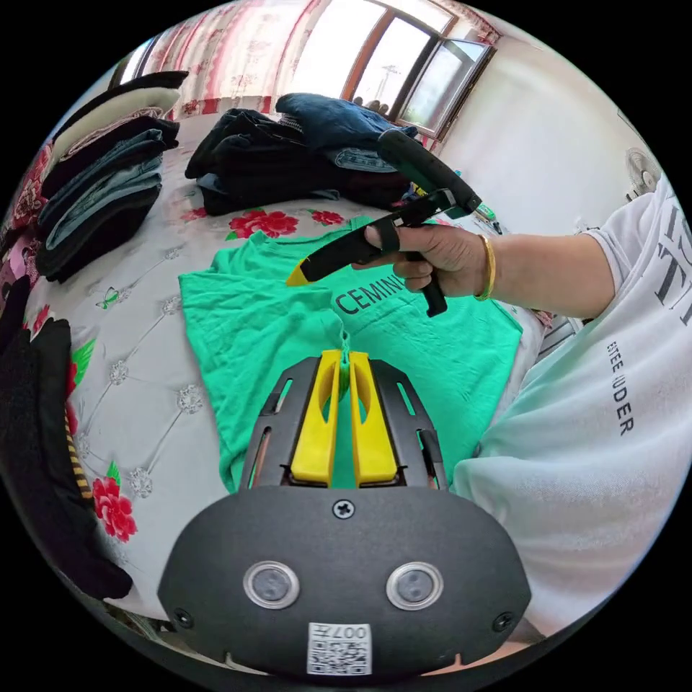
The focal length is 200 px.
### depth of the surface at (278, 471)
Answer in cm. Format: JSON
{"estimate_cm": 6.0}

### Does the surface at (496, 415) appear deeper in the image than the surface at (398, 457)? Format: JSON
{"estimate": true}

### is the camera less than 20 cm away from the surface at (348, 210)
Format: JSON
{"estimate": false}

### how far away is the surface at (463, 379) from the camera in this shot
Answer in cm. Format: JSON
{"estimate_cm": 35.4}

### How far away does the surface at (320, 199) sit from the point where this was shot in cm? Format: JSON
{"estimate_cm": 59.1}

### What's the depth of the surface at (276, 270) in this frame in cm? Format: JSON
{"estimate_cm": 36.0}

